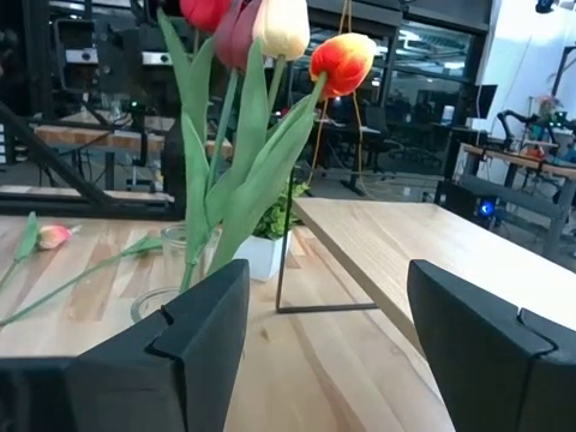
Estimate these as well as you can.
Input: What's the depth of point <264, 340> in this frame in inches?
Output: The depth is 16.7 inches.
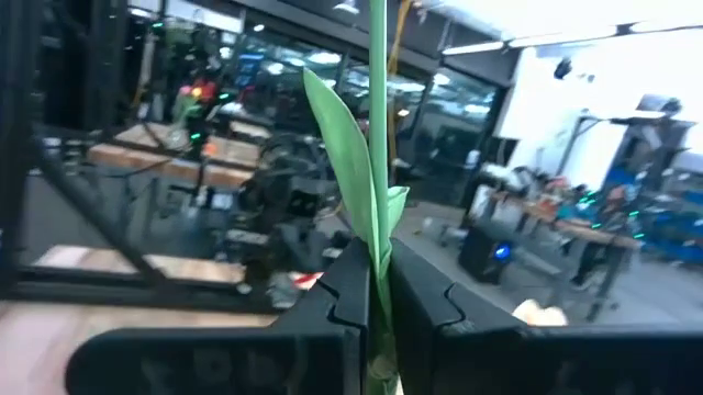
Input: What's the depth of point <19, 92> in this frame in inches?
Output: The depth is 17.0 inches.
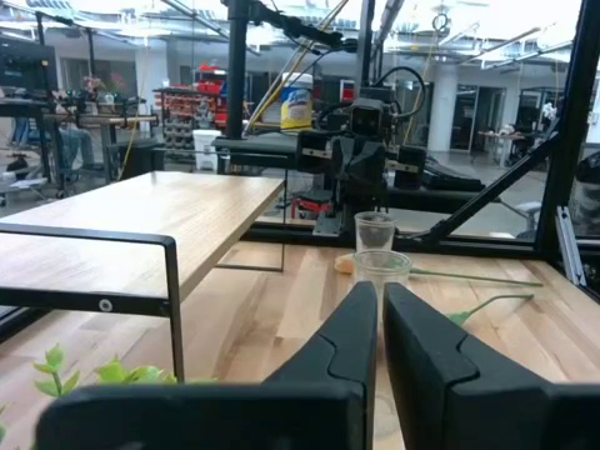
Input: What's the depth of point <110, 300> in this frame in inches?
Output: The depth is 9.8 inches.
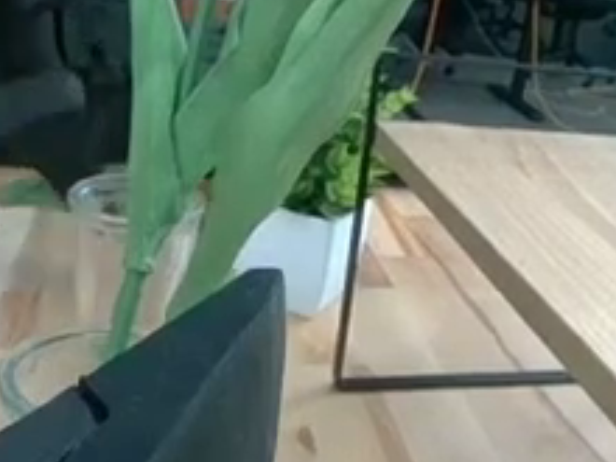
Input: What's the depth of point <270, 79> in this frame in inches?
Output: The depth is 8.5 inches.
